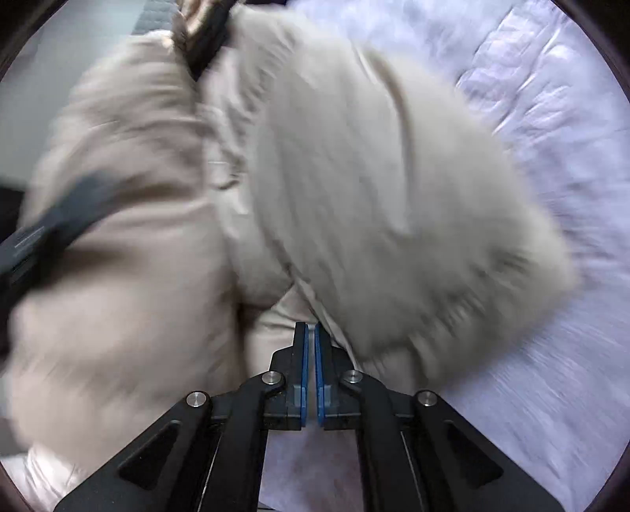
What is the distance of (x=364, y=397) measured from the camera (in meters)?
0.068

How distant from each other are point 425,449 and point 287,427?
0.043m

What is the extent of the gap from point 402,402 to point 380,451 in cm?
2.5

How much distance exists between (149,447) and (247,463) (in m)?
0.031

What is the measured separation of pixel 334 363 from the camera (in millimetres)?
89

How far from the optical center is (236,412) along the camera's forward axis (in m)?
0.061

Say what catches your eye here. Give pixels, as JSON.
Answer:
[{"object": "jacket", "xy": [374, 177]}, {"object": "bed", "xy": [552, 119]}]

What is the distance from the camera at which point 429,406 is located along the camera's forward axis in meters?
0.061

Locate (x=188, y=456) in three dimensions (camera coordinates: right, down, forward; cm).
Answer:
(-3.3, 5.0, 4.5)

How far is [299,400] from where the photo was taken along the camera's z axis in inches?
2.79

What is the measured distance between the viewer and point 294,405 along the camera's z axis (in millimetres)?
69

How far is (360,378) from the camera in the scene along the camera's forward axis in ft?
0.252

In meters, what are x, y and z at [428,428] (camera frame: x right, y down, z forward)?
(0.034, 0.045, 0.053)

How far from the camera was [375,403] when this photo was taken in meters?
0.065
